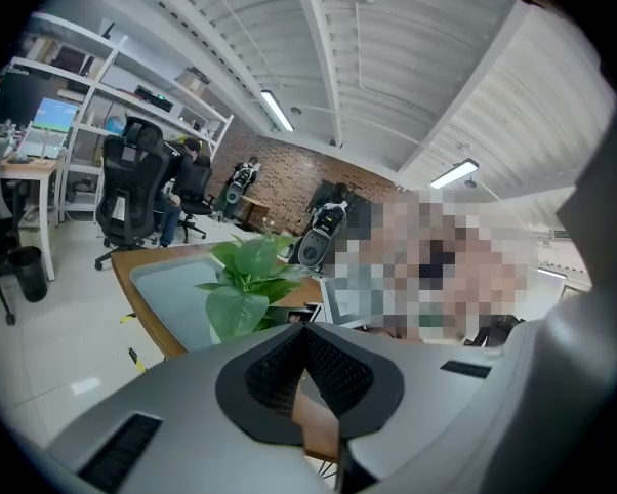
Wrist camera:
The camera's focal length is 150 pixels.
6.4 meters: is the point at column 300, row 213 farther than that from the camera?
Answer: No.
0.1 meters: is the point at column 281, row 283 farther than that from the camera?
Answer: Yes.
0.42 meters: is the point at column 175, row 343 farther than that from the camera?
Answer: No.
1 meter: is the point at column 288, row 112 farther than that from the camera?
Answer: Yes.
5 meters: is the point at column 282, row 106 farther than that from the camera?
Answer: No.
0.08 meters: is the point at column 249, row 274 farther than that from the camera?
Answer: Yes.
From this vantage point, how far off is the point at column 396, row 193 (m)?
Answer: 3.10
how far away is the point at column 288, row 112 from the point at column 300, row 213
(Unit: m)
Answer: 2.42
